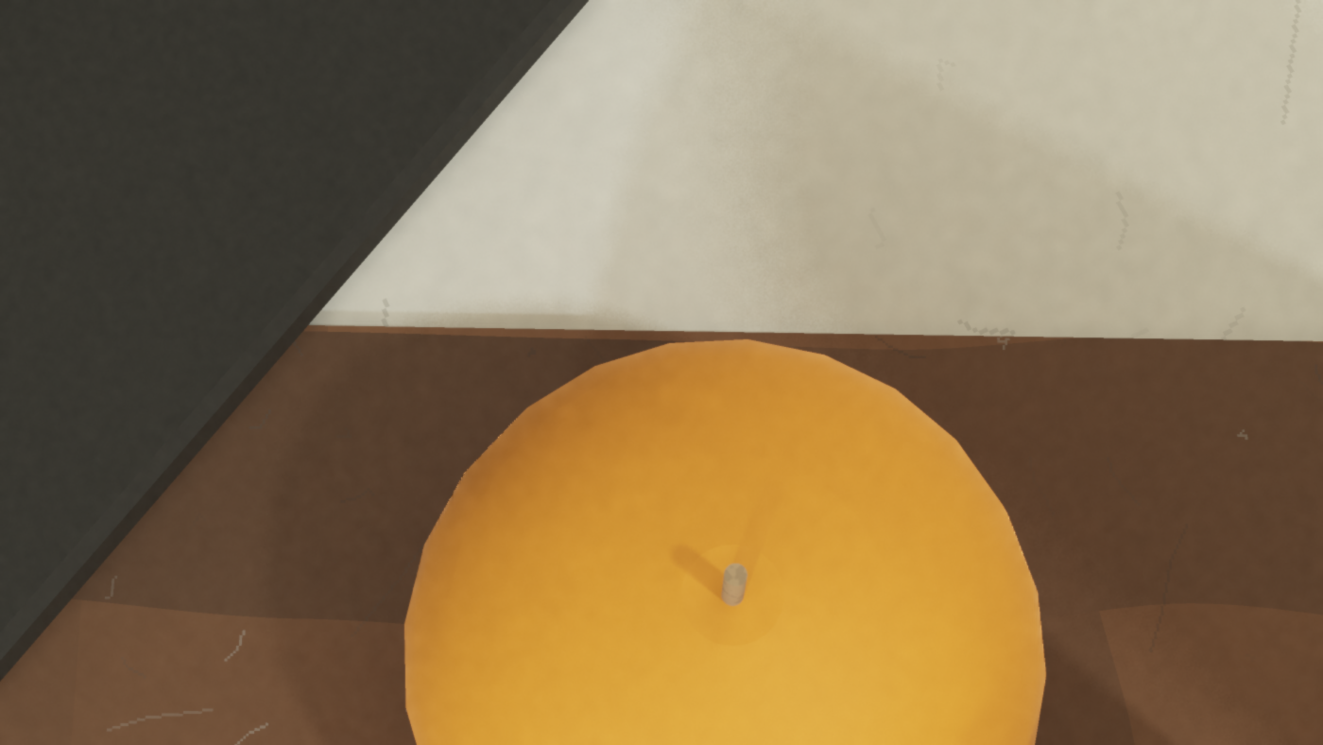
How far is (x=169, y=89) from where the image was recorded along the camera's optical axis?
0.35 meters

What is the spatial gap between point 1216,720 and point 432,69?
148mm

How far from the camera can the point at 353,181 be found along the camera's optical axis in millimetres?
345

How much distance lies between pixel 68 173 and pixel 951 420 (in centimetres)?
13.5

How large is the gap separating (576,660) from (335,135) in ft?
0.38

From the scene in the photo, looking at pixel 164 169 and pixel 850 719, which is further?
pixel 164 169

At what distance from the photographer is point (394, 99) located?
349mm

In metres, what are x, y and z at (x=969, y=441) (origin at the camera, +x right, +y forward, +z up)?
(0.045, 0.343, -0.010)

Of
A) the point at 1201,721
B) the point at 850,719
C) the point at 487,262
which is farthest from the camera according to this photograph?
the point at 487,262

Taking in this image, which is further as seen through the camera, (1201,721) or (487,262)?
(487,262)

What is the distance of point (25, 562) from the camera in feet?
1.07

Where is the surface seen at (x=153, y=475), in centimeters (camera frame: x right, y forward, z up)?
(-7.2, 33.2, -1.5)

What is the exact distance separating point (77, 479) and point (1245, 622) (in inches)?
6.57

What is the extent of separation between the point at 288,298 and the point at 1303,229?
0.499 ft

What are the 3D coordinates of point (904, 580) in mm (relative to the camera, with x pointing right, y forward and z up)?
(28, 266, -24)

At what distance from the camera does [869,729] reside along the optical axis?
26.1 cm

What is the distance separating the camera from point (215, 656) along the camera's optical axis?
333 mm

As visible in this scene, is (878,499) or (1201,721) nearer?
(878,499)

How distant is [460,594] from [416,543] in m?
0.07

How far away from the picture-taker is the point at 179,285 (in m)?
0.34

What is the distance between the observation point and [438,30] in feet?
1.16

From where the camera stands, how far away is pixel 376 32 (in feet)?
1.15

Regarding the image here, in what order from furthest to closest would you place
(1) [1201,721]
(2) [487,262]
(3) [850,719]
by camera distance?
(2) [487,262], (1) [1201,721], (3) [850,719]
